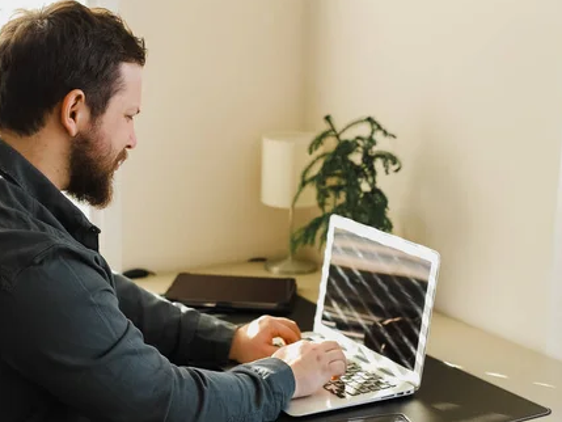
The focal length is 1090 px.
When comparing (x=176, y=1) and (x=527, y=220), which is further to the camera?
(x=176, y=1)

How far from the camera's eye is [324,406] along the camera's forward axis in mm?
1782

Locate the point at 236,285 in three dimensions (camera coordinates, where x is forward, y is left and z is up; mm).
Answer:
(2431, 100, -166)

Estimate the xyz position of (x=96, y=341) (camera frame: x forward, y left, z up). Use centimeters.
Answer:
(148, 25, -18)

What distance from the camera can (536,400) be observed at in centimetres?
189

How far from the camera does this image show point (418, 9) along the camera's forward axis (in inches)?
92.5

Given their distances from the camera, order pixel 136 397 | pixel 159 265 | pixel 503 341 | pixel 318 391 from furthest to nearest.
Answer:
pixel 159 265
pixel 503 341
pixel 318 391
pixel 136 397

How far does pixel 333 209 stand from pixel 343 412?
0.70 m

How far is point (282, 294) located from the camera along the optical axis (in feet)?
7.79

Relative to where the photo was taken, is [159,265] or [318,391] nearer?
[318,391]

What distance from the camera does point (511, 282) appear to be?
219 centimetres

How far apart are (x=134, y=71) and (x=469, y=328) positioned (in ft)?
3.21

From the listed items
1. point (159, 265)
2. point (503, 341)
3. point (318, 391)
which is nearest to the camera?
point (318, 391)

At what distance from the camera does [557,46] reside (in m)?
2.02

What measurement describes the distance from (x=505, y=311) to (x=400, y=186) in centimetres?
41

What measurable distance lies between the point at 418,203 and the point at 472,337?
1.13 ft

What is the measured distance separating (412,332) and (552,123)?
0.49 m

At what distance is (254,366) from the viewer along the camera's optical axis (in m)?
1.75

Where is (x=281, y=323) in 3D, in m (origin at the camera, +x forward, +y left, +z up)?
(2.00, 0.00, -0.21)

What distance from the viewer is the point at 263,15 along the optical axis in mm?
2685

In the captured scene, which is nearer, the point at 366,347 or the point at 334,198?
the point at 366,347

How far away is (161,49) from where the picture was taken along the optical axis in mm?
2571

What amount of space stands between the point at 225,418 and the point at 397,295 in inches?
17.6
